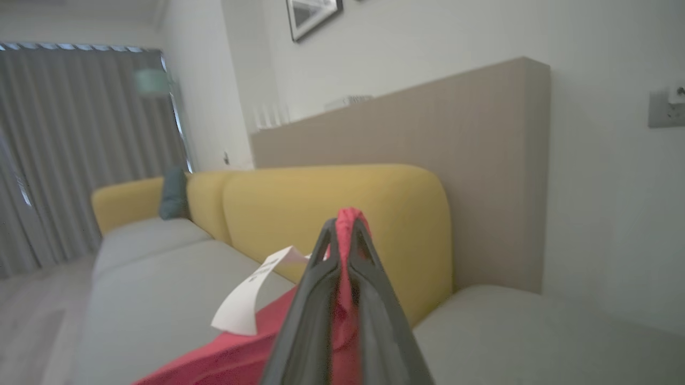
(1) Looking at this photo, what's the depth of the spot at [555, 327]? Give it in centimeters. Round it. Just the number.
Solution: 48
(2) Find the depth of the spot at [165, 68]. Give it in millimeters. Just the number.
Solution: 2962
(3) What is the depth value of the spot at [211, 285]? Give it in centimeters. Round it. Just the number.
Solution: 85
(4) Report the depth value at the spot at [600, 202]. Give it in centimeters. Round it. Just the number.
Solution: 68
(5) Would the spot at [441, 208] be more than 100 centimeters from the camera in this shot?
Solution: no
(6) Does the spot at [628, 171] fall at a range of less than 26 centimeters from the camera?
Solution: no
